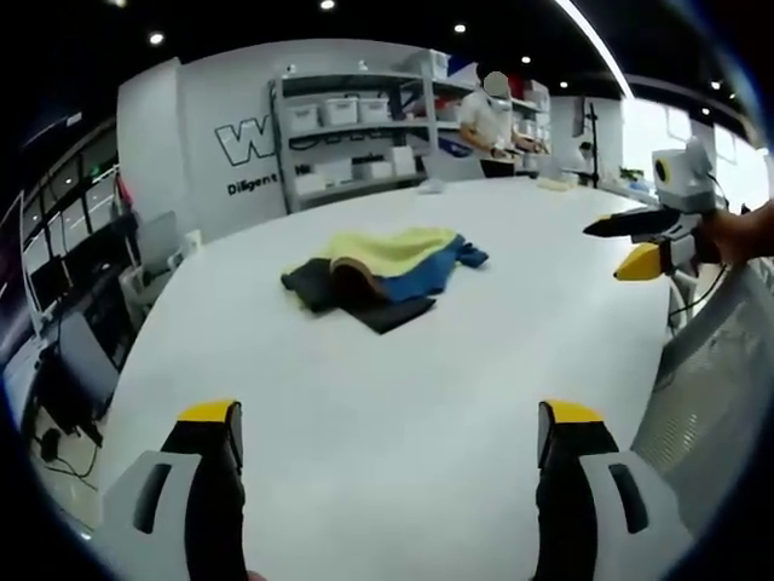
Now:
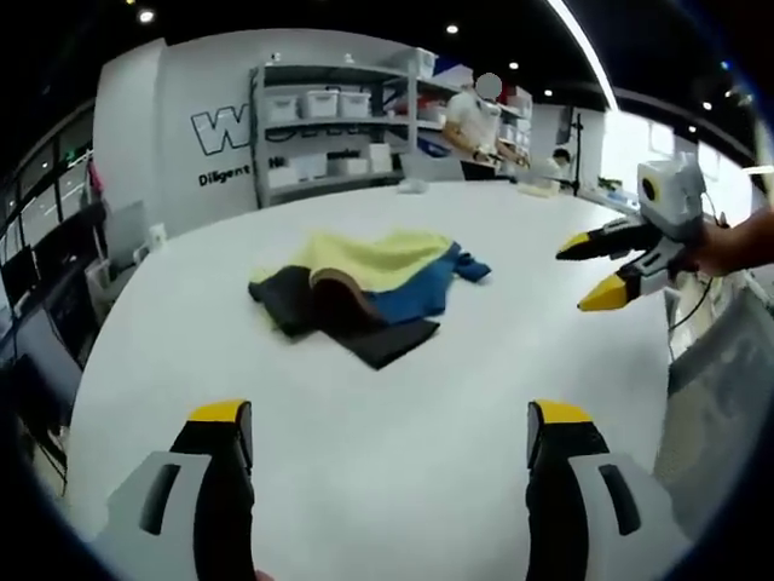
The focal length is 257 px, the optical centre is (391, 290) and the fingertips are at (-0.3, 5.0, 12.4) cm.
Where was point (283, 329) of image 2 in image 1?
[310, 307]
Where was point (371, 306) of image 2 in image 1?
[380, 287]
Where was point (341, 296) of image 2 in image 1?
[356, 279]
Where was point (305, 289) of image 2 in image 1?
[327, 275]
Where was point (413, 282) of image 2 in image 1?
[418, 268]
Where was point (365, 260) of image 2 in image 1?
[378, 251]
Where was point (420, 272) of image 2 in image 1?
[425, 260]
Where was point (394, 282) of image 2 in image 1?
[402, 269]
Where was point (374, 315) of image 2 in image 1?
[382, 294]
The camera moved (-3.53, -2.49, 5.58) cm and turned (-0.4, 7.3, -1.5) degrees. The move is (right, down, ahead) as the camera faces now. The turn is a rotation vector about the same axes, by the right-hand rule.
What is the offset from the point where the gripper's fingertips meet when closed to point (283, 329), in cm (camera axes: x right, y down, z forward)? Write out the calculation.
Match in image 1: (310, 307)
Lens distortion: too large to triangulate
Estimated depth ≈ 25.1 cm
Right of the camera ≈ -11.3 cm
Down from the camera ≈ 4.2 cm
From the fingertips = (right, down, depth) - fingertips = (-11.3, 4.2, 25.1) - (-0.3, 5.0, 12.4) = (-11.0, -0.8, 12.7) cm
Between the fingers? no
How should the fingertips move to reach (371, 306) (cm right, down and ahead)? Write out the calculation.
Match in image 1: (380, 287)
Lens distortion: small
Without the rotation = (380, 287) rotated by (0.4, -7.3, 1.5) degrees = (347, 284)
Shift in x = 347 - 371 = -24 px
Pixels from centre = 347 - 391 = -44 px
Depth = (focal length * move right - pixels from centre * move ahead) / shift = (257 * (-3.53) - (-44) * 5.58) / (-24) = (-907.21 - (-245.52)) / (-24) = -661.69 / (-24) = 27.6 cm
Right of the camera = (x - centre x) * depth / focal length = (371 - 391) * 27.6 / 257 = -2.1 cm
Down from the camera = (y - centre y) * depth / focal length = (306 - 290) * 27.6 / 257 = 1.7 cm
From the fingertips = (right, down, depth) - fingertips = (-2.1, 1.7, 27.6) - (-0.3, 5.0, 12.4) = (-1.8, -3.3, 15.2) cm
Between the fingers? no
